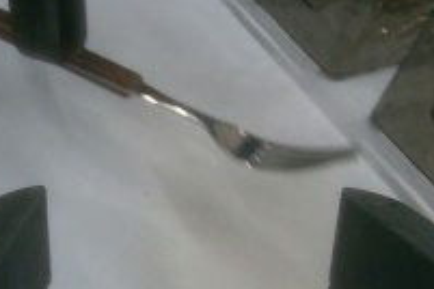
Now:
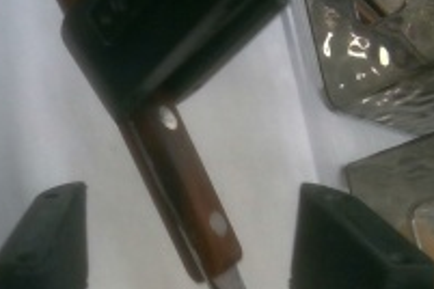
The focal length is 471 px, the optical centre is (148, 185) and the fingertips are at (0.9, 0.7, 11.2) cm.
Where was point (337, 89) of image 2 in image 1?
[330, 62]
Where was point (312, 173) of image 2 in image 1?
[337, 137]
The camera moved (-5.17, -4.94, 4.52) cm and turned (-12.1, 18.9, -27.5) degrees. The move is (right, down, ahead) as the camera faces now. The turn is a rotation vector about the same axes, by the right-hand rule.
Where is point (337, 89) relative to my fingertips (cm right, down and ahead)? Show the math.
In image 1: (330, 62)
Lens distortion: small
Corrected for the turn = (330, 62) rotated by (12.1, -18.9, 27.5) degrees = (234, 30)
Parallax in x = 234 - 337 = -103 px
Pixels from centre = 234 - 148 = 86 px
Depth = (focal length * move right - pixels from centre * move ahead) / parallax = (471 * (-5.17) - 86 * 4.52) / (-103) = (-2435.07 - 388.72) / (-103) = -2823.79 / (-103) = 27.4 cm
Right of the camera = (x - centre x) * depth / focal length = (337 - 148) * 27.4 / 471 = 11.0 cm
Down from the camera = (y - centre y) * depth / focal length = (89 - 185) * 27.4 / 471 = -5.6 cm
From the fingertips = (right, down, depth) - fingertips = (11.0, -5.6, 27.4) - (0.9, 0.7, 11.2) = (10.1, -6.3, 16.2) cm
Between the fingers? no
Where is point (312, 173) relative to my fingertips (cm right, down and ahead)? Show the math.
In image 1: (337, 137)
Lens distortion: small
Corrected for the turn = (337, 137) rotated by (12.1, -18.9, 27.5) degrees = (203, 98)
Parallax in x = 203 - 312 = -109 px
Pixels from centre = 203 - 148 = 55 px
Depth = (focal length * move right - pixels from centre * move ahead) / parallax = (471 * (-5.17) - 55 * 4.52) / (-109) = (-2435.07 - 248.6) / (-109) = -2683.67 / (-109) = 24.6 cm
Right of the camera = (x - centre x) * depth / focal length = (312 - 148) * 24.6 / 471 = 8.6 cm
Down from the camera = (y - centre y) * depth / focal length = (173 - 185) * 24.6 / 471 = -0.6 cm
From the fingertips = (right, down, depth) - fingertips = (8.6, -0.6, 24.6) - (0.9, 0.7, 11.2) = (7.7, -1.3, 13.4) cm
Between the fingers? no
